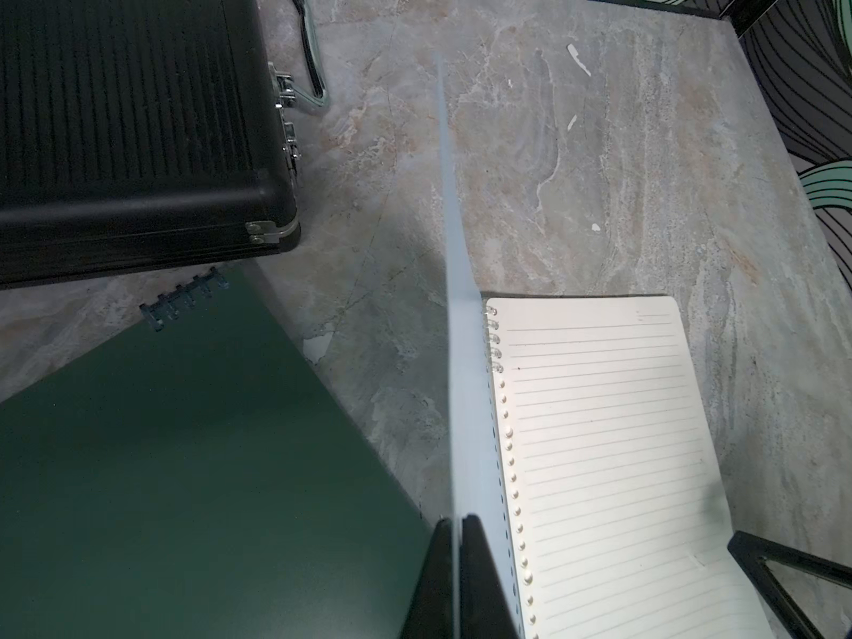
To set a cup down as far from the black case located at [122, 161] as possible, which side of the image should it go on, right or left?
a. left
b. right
b
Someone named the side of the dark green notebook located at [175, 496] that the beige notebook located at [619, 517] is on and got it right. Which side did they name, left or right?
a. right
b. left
a
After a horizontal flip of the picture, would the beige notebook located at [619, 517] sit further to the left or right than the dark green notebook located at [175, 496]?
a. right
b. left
b
